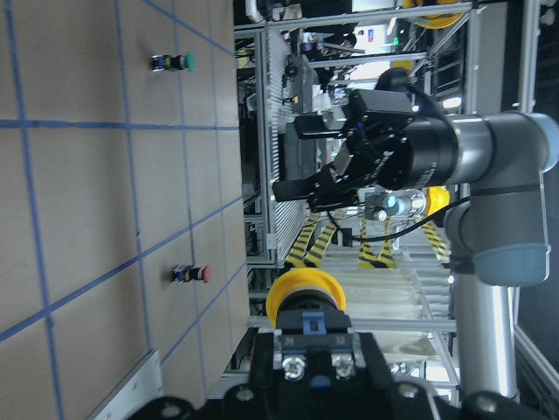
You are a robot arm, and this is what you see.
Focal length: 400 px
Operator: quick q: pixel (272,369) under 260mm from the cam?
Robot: Yes.
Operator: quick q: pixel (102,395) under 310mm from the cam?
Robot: No.
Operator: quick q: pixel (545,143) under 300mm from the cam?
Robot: No.
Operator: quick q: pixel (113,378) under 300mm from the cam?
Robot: No.
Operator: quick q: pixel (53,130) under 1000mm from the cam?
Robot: Yes.
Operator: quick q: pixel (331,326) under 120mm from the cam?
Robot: No.
